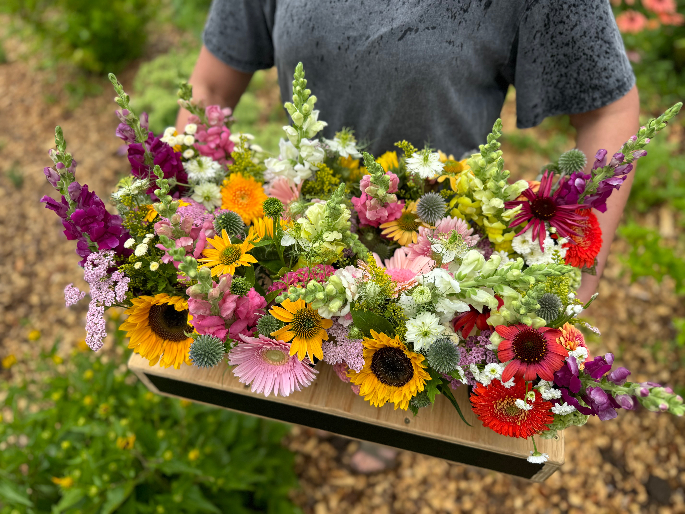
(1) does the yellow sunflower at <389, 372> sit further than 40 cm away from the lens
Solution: yes
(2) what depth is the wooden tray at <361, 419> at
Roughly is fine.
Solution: 73 cm
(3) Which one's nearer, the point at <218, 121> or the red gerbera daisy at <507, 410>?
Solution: the red gerbera daisy at <507, 410>
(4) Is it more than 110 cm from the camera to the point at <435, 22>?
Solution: no
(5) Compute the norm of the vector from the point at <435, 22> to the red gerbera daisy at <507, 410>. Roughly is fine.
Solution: 48 cm
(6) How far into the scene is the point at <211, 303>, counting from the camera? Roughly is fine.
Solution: 59 cm
